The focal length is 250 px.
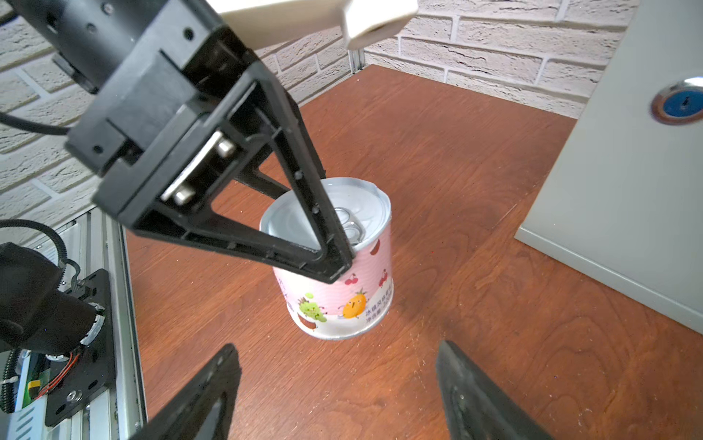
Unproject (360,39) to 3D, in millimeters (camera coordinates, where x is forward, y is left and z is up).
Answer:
(116, -11, 77)

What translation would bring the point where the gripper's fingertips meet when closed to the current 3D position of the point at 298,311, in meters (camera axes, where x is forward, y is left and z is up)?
(0.049, 0.021, -0.002)

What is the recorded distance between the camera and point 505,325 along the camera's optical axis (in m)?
0.25

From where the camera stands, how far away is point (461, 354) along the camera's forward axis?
0.270 ft

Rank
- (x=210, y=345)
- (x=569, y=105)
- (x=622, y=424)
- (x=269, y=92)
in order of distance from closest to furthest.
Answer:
(x=269, y=92), (x=622, y=424), (x=210, y=345), (x=569, y=105)

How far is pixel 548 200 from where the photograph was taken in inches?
9.64

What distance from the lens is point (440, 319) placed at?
0.26 meters

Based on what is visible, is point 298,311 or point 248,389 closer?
point 298,311

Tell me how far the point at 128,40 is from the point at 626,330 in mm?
400

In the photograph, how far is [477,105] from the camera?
479 mm

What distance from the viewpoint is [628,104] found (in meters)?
0.17

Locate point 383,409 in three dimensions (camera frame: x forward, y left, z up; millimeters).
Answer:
(228, -44, -169)

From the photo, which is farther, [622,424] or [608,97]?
[622,424]

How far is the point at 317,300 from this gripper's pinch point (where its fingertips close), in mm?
36

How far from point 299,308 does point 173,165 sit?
0.10 meters

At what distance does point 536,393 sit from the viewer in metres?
0.21

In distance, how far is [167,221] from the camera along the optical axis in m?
0.09

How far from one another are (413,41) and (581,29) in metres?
0.32

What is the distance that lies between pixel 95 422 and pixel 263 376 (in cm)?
19.7

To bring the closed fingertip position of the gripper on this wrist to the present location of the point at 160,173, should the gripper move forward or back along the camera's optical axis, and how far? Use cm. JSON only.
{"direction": "back", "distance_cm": 2.1}

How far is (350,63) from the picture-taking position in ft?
2.49

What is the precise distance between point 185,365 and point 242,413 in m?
0.10

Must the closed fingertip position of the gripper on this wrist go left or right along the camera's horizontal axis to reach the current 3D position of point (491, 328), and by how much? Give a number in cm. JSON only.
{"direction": "right", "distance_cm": 15.8}

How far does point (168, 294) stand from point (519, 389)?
17.09 inches

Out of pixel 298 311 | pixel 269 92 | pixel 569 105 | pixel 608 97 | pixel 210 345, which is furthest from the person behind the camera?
pixel 569 105

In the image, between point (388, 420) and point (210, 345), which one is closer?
point (388, 420)

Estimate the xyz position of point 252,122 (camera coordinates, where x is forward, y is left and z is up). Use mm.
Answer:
(77, 26, 27)
